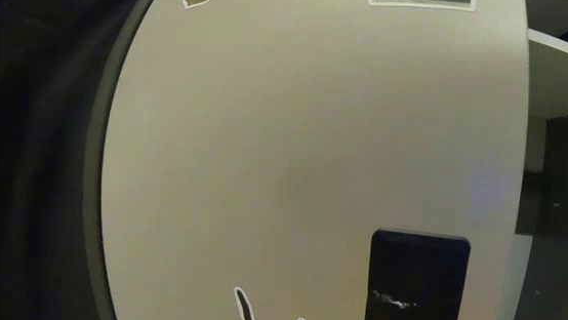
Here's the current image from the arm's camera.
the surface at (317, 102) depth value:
5.8 inches
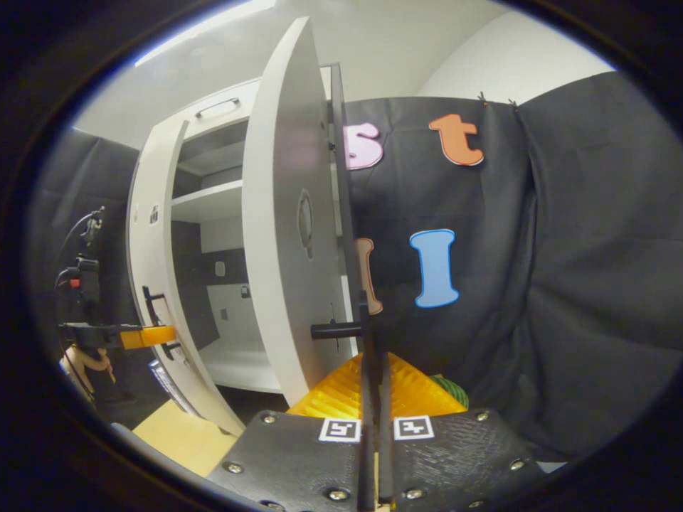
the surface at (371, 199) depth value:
26.6 inches
